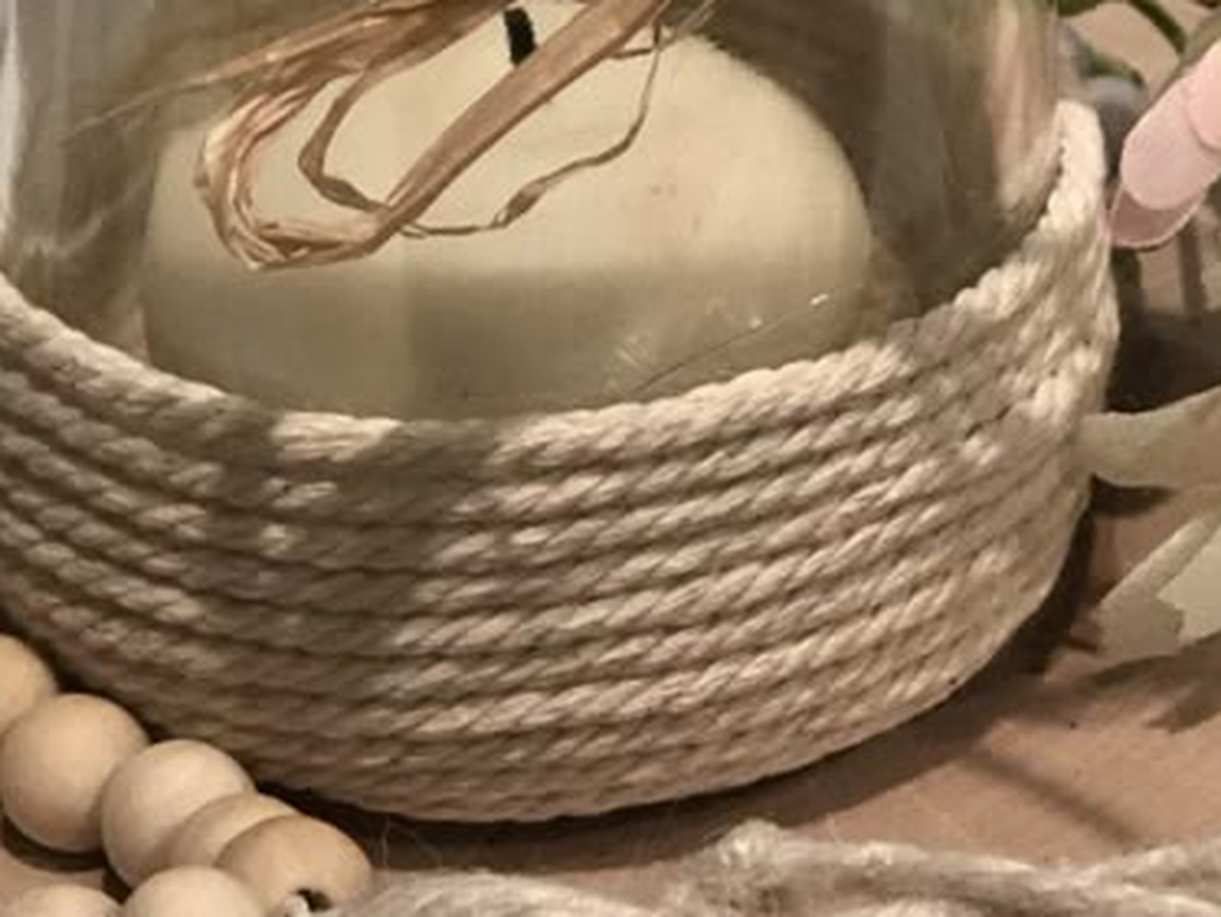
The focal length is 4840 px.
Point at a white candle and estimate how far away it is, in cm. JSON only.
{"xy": [551, 276], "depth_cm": 30.5}
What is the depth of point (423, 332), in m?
0.305
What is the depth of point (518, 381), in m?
0.305
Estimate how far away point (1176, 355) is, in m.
0.377
